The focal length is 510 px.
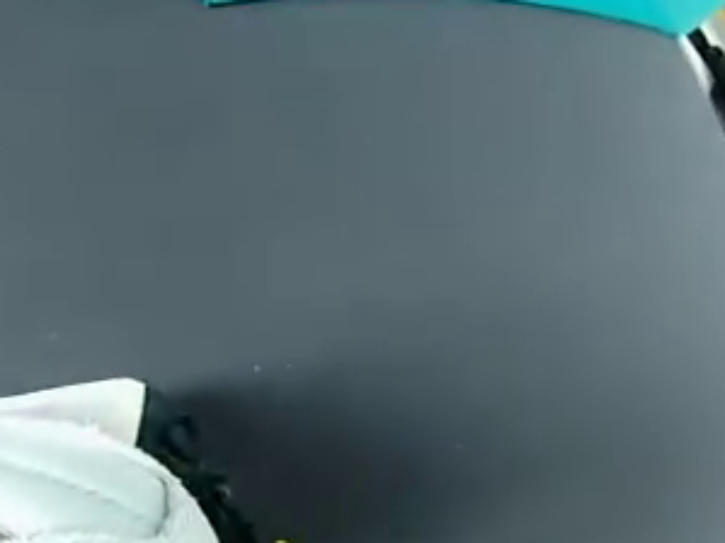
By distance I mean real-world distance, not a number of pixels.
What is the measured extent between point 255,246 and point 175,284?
3.8cm

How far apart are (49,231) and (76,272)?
24mm

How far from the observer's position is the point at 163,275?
8.01 inches

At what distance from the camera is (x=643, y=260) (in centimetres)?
27.8

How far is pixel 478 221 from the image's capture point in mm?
248

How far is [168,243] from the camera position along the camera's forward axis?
0.678 feet

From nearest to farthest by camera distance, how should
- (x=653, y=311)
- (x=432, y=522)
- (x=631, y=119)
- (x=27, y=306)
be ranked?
1. (x=27, y=306)
2. (x=432, y=522)
3. (x=653, y=311)
4. (x=631, y=119)

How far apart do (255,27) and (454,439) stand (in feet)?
0.729

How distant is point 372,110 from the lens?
24.6 cm

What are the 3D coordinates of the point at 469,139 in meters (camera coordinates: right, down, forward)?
(0.057, -0.069, 0.258)

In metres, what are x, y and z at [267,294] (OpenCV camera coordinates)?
(-0.040, 0.010, 0.213)

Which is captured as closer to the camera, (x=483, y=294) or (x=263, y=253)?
(x=263, y=253)

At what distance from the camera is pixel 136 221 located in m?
0.205

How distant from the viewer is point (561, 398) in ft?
0.796

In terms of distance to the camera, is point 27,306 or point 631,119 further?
point 631,119

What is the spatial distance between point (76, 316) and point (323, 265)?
0.108m

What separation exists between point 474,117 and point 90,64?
19.5cm

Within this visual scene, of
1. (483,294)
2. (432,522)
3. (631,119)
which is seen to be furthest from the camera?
(631,119)

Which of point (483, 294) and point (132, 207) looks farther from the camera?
point (483, 294)

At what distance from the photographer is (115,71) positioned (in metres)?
0.218

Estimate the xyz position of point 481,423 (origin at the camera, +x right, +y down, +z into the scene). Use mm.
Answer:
(57, 67, 228)

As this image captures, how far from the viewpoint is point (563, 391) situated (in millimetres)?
244

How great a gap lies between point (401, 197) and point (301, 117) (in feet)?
0.194
